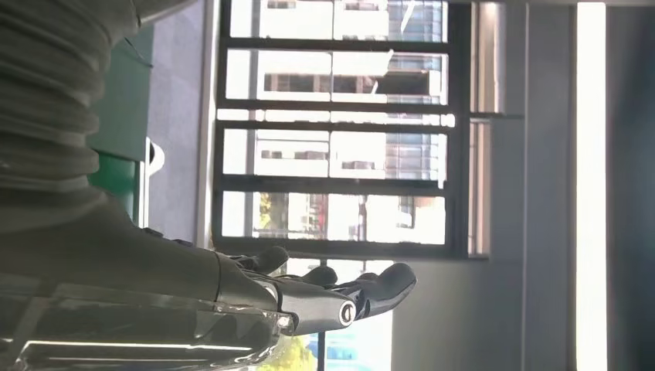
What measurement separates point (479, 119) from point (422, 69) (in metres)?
0.627

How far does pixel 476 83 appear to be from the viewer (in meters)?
2.733

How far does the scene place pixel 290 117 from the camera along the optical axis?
292.8 cm

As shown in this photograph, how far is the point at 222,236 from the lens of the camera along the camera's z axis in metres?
2.923

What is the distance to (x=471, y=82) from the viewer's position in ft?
8.961

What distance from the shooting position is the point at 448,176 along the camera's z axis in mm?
2707

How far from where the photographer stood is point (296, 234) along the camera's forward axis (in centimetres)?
285.6

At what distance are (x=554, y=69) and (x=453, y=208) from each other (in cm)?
127.4

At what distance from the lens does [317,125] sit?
9.496 feet

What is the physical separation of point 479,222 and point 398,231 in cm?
63.9

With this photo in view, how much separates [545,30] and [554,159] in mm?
996

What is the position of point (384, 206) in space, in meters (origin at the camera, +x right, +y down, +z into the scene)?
(0.484, 0.142, 2.783)

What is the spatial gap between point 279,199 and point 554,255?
2.146 meters

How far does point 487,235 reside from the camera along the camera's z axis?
8.603 ft

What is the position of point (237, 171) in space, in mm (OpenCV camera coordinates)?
(-785, -164, 2943)

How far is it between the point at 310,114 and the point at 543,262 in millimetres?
2143

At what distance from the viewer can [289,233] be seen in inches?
112.70

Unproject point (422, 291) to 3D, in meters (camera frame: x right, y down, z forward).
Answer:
(0.770, 0.814, 2.646)
